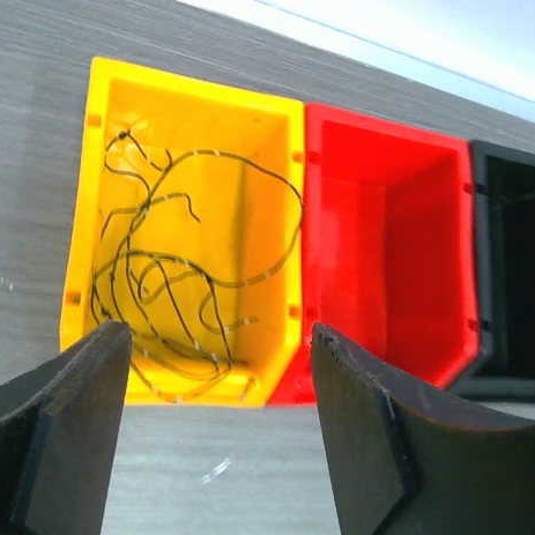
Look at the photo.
If you read the photo like a line of Hebrew text, does the red bin at (x=386, y=251) come after or before the middle? Format: JSON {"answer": "before"}
Suppose two grippers wait at opposite side edges of the image. Which one, left or right, has the shorter reach to the red bin at (x=386, y=251)? Format: JSON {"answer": "right"}
